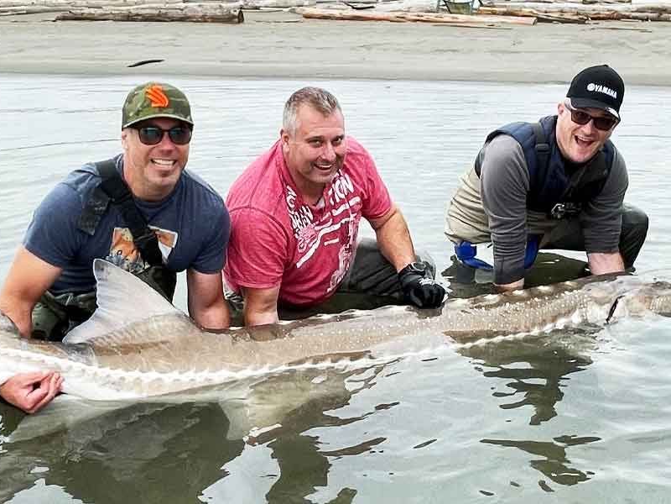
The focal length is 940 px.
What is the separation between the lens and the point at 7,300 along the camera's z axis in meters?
3.72

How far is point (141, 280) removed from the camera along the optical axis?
382 centimetres

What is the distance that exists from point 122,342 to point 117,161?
764mm

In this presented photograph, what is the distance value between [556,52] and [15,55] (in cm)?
903

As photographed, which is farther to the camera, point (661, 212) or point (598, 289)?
point (661, 212)

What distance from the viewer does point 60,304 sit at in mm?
4249

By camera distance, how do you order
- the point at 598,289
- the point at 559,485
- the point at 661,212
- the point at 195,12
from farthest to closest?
the point at 195,12, the point at 661,212, the point at 598,289, the point at 559,485

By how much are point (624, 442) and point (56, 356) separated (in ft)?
6.95

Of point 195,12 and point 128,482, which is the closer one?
point 128,482

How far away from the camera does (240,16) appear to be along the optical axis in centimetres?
1946

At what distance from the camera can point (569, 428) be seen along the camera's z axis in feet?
11.9

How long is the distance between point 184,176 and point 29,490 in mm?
1425

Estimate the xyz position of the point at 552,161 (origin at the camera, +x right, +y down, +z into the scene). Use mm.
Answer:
(1117, -464, 4847)

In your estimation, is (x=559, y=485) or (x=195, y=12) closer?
(x=559, y=485)

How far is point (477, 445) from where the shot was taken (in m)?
3.50

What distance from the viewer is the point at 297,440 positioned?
3559 millimetres

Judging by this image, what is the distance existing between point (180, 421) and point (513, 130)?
2314mm

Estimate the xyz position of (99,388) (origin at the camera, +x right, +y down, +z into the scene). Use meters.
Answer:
(-0.89, 0.51, 3.55)

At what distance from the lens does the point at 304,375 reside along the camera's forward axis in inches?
153

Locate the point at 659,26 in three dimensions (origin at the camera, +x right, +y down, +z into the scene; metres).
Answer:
(5.99, -4.16, 17.37)

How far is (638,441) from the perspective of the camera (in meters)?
3.50

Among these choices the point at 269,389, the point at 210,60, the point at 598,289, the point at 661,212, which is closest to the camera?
the point at 269,389

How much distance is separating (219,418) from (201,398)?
0.35 ft
